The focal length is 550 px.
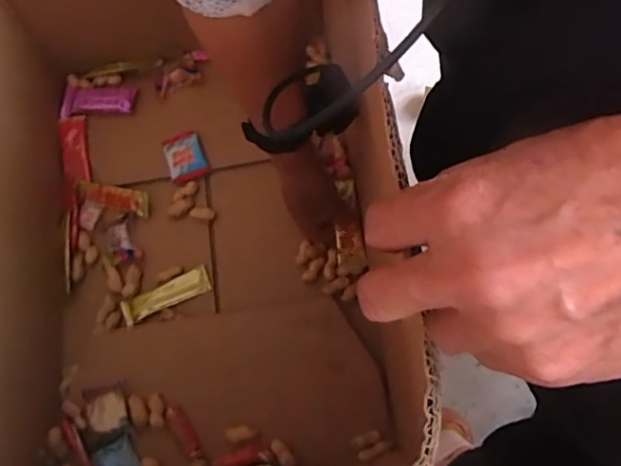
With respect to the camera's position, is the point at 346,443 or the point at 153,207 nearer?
the point at 346,443

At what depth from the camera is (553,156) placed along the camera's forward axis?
0.528 feet

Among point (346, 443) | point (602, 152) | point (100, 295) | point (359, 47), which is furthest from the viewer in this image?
point (100, 295)

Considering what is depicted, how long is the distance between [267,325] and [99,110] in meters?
0.355

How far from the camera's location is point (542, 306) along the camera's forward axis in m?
0.160

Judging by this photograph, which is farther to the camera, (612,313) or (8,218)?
(8,218)

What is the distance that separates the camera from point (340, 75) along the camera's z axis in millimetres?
469

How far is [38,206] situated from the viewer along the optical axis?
26.60 inches

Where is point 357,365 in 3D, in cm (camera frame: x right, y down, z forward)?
(5.3, 14.6, 61.5)

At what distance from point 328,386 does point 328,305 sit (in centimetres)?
8.9

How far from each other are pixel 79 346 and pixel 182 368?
0.382 ft

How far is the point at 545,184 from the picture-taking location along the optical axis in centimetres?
15.8

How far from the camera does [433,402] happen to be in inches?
8.42

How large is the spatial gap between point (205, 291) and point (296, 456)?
0.690 ft

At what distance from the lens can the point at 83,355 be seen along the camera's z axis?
62.4 centimetres

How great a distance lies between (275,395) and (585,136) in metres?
0.507

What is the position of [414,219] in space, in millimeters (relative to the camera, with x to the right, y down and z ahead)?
(35, -5, 183)

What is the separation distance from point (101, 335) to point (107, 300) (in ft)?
0.132

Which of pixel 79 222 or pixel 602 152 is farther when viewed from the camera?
pixel 79 222

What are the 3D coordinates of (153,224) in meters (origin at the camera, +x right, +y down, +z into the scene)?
(-0.190, -0.011, 0.687)

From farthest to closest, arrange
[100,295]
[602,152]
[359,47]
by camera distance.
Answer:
[100,295]
[359,47]
[602,152]

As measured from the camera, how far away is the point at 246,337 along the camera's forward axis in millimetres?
629

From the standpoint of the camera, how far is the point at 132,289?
0.661 metres
